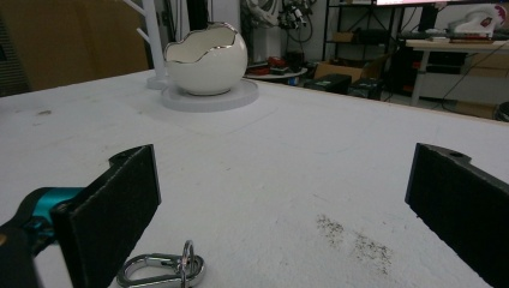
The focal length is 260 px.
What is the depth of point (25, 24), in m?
1.478
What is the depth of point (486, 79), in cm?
140.8
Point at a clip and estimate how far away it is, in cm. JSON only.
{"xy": [186, 264], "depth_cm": 15.0}
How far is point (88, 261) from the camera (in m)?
0.056
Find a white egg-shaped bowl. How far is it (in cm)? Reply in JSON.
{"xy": [205, 59], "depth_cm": 36.8}
